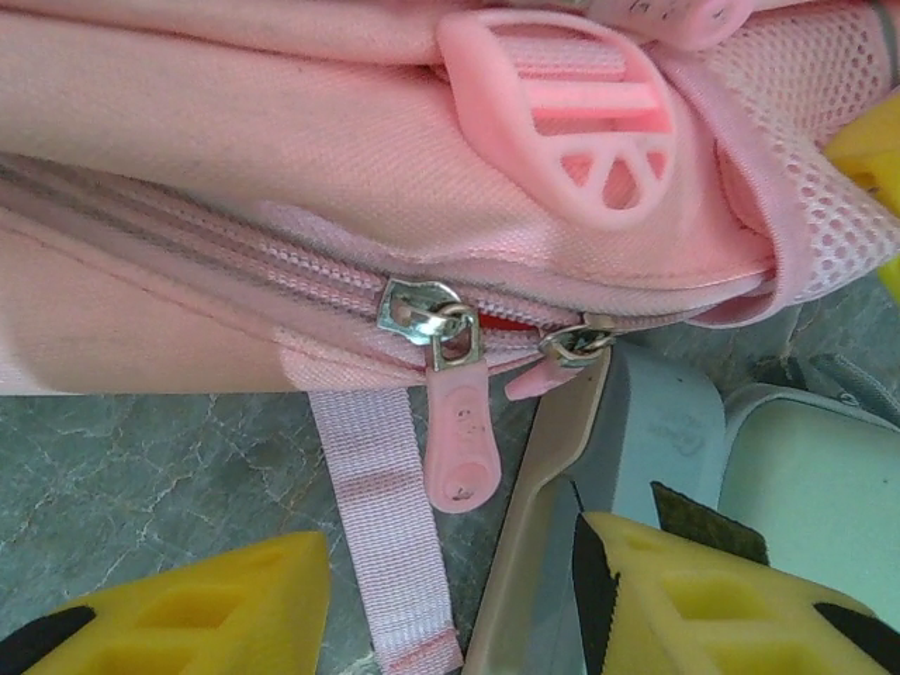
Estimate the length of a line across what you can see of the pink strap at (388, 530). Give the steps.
Physical span ≈ 2.8 cm
Opposite edges: (346, 540), (433, 521)
Span in pixels = √((433 − 346)² + (540 − 521)²) = 89 px
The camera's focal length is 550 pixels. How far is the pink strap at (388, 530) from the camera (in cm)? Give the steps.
Depth = focal length × physical span / span in pixels = 550 × 2.8 / 89 = 17.3 cm
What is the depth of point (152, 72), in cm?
6.5
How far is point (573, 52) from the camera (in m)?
0.081
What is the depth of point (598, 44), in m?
0.083
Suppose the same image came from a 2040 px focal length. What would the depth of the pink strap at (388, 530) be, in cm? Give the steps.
Depth = focal length × physical span / span in pixels = 2040 × 2.8 / 89 = 64.2 cm
